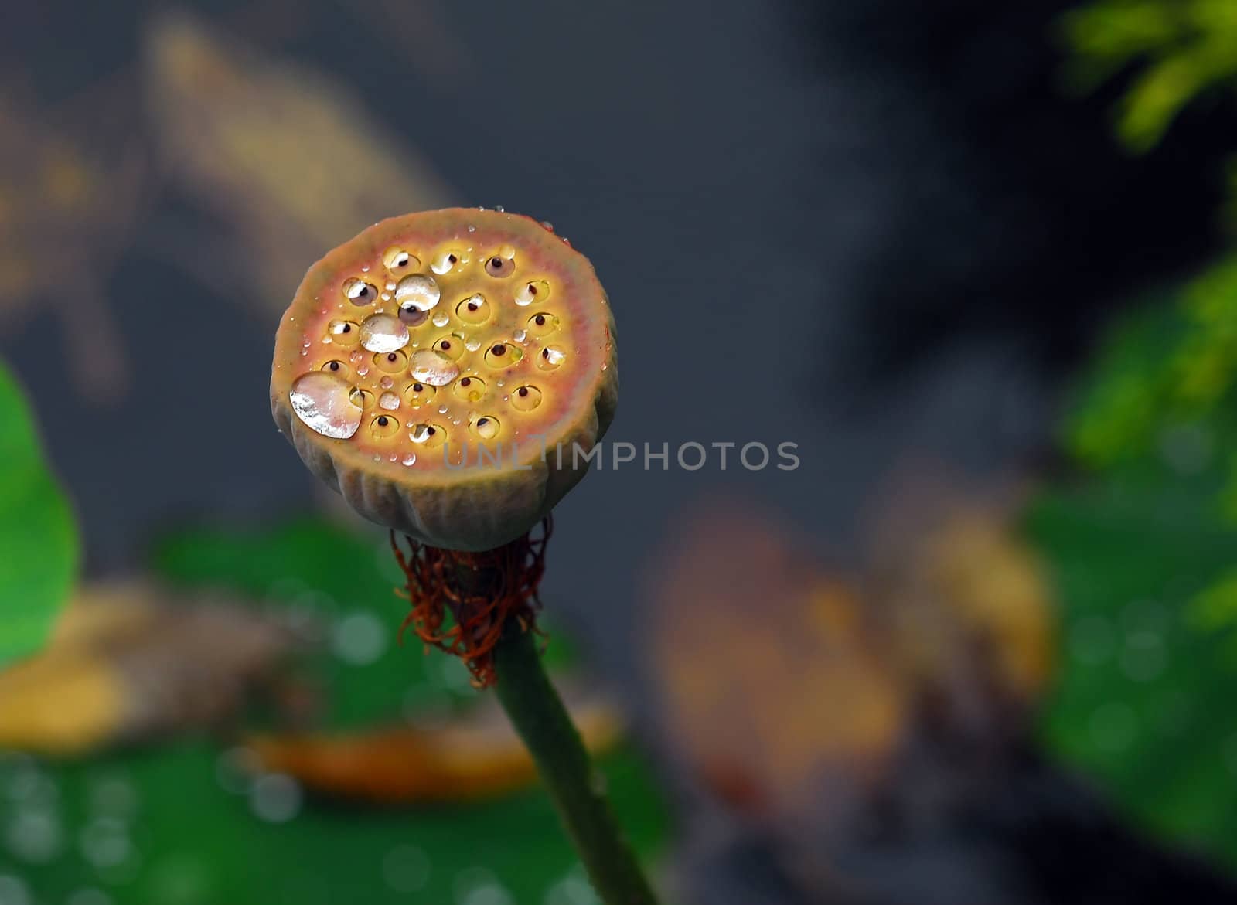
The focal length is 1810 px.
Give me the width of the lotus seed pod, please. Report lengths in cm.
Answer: 8.0
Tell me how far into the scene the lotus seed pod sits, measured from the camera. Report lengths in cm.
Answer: 41.8
